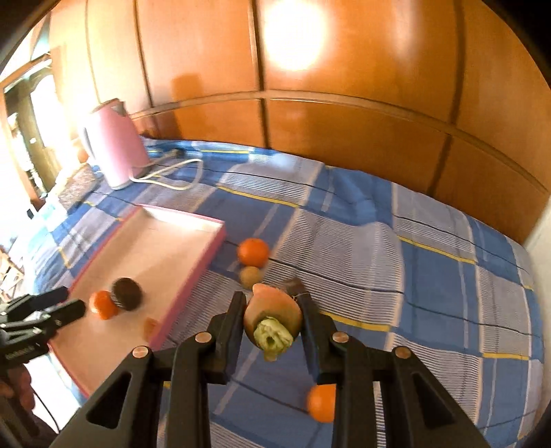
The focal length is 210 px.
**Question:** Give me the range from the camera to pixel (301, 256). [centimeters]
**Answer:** 27.8 cm

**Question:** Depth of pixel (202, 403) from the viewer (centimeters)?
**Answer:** 4.8 cm

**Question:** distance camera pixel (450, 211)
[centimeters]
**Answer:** 29.8 cm

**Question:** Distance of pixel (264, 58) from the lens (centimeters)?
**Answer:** 30.3 cm

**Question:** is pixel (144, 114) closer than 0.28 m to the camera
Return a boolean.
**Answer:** false

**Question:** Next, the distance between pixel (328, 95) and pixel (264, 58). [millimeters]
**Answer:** 149 mm

